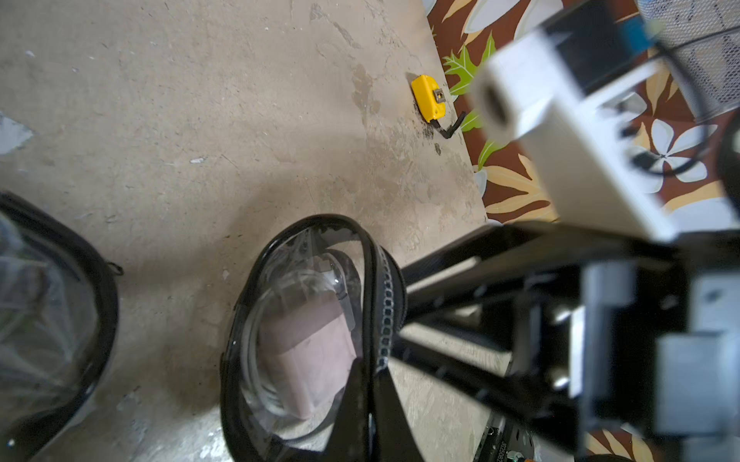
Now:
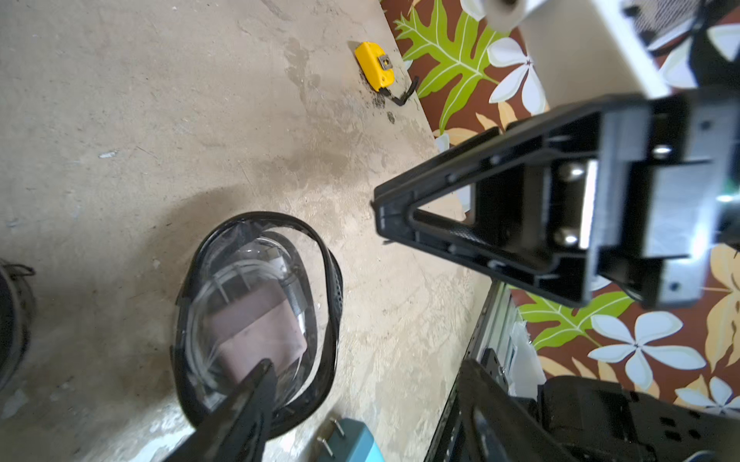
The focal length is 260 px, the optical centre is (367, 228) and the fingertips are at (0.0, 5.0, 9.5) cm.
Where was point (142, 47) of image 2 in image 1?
[236, 61]
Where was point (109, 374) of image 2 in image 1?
[171, 388]
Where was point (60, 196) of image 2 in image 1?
[153, 196]
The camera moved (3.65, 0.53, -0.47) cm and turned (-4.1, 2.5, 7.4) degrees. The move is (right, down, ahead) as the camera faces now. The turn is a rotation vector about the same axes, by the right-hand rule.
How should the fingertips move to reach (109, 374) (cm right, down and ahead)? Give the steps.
Same point in image 1: (171, 388)
Lens distortion: small
Without the rotation = (171, 388) rotated by (4.1, -2.5, -7.4) degrees = (183, 392)
Disparity in x = 183 - 109 = 74 px
Pixels from centre = 183 - 367 = -184 px
Depth = (focal length · move right - pixels from centre · move ahead) / disparity = (260 · 3.65 - (-184) · (-0.47)) / 74 = (949 - 86.48) / 74 = 862.52 / 74 = 11.7 cm
Right of the camera ≈ -11.7 cm
Down from the camera ≈ 6.2 cm
From the fingertips = (right, down, depth) - fingertips = (-11.7, 6.2, 11.7) - (0.0, 5.0, 9.5) = (-11.7, 1.2, 2.2) cm
Would the fingertips close on that exact spot? no
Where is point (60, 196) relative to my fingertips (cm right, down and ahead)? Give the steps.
Same point in image 1: (153, 196)
Lens distortion: small
Without the rotation = (153, 196) rotated by (4.1, -2.5, -7.4) degrees = (128, 205)
Disparity in x = 128 - 60 = 68 px
Pixels from centre = 128 - 367 = -239 px
Depth = (focal length · move right - pixels from centre · move ahead) / disparity = (260 · 3.65 - (-239) · (-0.47)) / 68 = (949 - 112.33) / 68 = 836.67 / 68 = 12.3 cm
Right of the camera = (x - centre x) · depth / focal length = (60 - 367) · 12.3 / 260 = -14.5 cm
Down from the camera = (y - centre y) · depth / focal length = (196 - 228) · 12.3 / 260 = -1.5 cm
From the fingertips = (right, down, depth) - fingertips = (-14.5, -1.5, 12.3) - (0.0, 5.0, 9.5) = (-14.5, -6.5, 2.8) cm
Would the fingertips close on that exact spot? no
